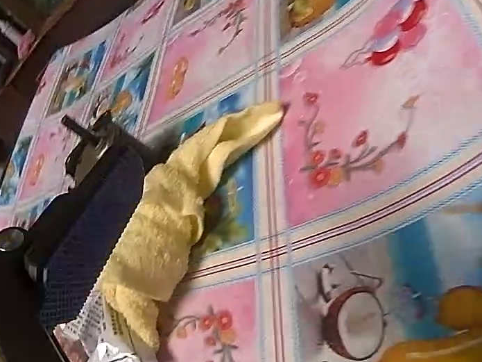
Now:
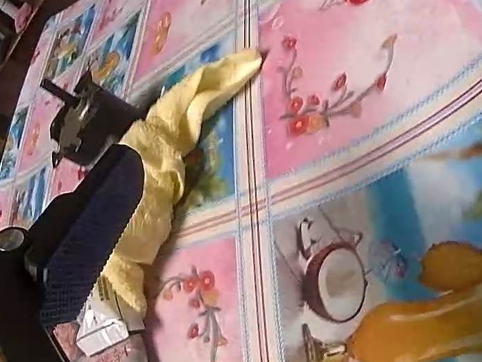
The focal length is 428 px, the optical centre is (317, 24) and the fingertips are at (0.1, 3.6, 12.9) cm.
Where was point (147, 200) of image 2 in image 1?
[167, 241]
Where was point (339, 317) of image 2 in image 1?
[358, 355]
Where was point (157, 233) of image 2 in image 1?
[174, 273]
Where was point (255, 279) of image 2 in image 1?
[274, 319]
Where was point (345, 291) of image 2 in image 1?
[364, 331]
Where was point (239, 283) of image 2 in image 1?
[258, 322]
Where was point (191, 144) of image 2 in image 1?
[210, 189]
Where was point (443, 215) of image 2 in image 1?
[459, 262]
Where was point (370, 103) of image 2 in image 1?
[391, 159]
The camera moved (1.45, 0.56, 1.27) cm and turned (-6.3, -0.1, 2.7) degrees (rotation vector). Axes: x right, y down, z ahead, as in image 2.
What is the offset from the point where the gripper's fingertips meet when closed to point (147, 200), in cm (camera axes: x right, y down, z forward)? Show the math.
In image 1: (167, 241)
Lens distortion: large, but it has little effect on this depth
With the camera's turn undone = (167, 241) rotated by (6.3, 0.1, -2.7) degrees = (184, 191)
Disparity in x = 184 - 147 = 37 px
Pixels from centre = 184 - 317 = -133 px
Depth = (focal length * move right - pixels from centre * move ahead) / disparity = (428 * 1.45 - (-133) * 1.27) / 37 = (620.6 - (-168.91)) / 37 = 789.51 / 37 = 21.3 cm
Right of the camera ~ -9.6 cm
Down from the camera ~ 10.0 cm
Offset = (right, down, depth) - fingertips = (-9.6, 10.0, 21.3) - (0.1, 3.6, 12.9) = (-9.7, 6.4, 8.4) cm
Between the fingers? no
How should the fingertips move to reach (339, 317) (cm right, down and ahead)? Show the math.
In image 1: (358, 355)
Lens distortion: too large to triangulate
Depth by eye ~ 13.6 cm
Right of the camera ~ 0.9 cm
Down from the camera ~ 11.3 cm
Offset = (right, down, depth) - fingertips = (0.9, 11.3, 13.6) - (0.1, 3.6, 12.9) = (0.8, 7.7, 0.7) cm
Between the fingers? no
